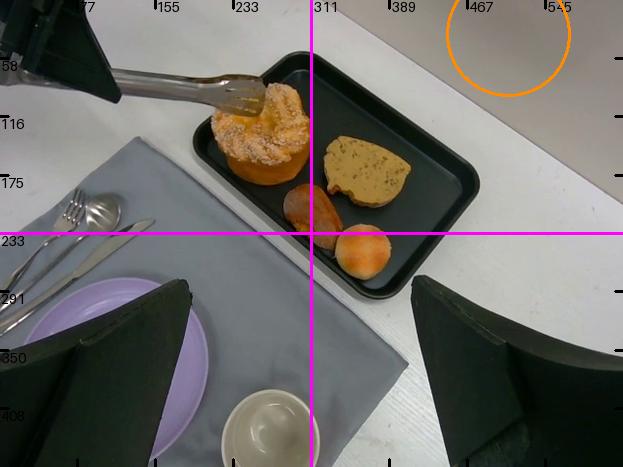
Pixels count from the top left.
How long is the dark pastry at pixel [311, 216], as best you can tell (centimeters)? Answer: 8.5 cm
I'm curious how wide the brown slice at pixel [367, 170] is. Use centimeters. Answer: 10.9 cm
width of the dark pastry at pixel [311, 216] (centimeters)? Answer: 5.5 cm
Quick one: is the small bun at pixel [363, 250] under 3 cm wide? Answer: no
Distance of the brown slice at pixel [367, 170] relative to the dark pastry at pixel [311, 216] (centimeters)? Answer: 9.7 cm
